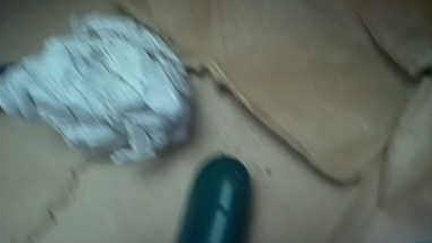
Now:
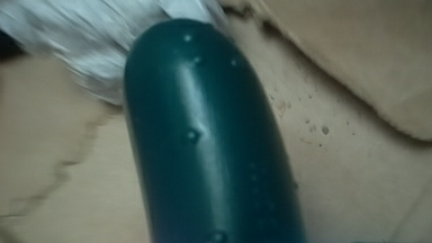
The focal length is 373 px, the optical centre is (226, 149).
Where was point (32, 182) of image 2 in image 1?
[25, 222]
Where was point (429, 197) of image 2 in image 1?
[344, 222]
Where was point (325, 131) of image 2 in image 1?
[268, 171]
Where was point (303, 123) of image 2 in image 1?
[250, 164]
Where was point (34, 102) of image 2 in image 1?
[20, 151]
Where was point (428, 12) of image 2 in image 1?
[347, 76]
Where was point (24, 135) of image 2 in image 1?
[13, 181]
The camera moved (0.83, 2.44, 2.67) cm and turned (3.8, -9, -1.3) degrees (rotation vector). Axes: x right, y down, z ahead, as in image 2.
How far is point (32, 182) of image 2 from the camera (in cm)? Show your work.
In image 1: (25, 222)
Lens distortion: too large to triangulate
Estimated depth ≈ 11.6 cm
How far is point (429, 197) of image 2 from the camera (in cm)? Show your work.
In image 1: (344, 222)
Lens distortion: too large to triangulate
Estimated depth ≈ 10.1 cm
